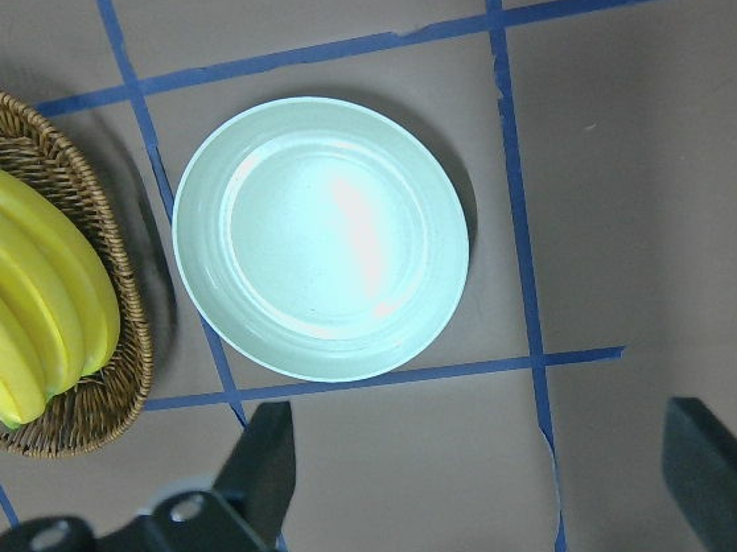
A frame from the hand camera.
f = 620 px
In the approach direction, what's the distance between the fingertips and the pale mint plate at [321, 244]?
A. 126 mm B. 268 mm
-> B
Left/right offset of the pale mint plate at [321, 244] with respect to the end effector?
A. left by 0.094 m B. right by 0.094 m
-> A
